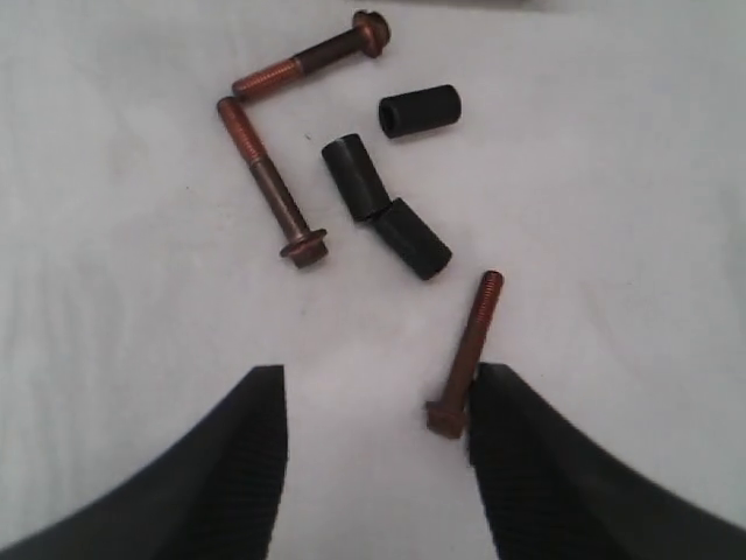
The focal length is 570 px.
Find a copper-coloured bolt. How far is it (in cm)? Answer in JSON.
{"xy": [447, 417], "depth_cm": 23.2}
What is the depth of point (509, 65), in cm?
29.9
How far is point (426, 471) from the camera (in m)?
0.245
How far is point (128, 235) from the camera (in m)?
0.222
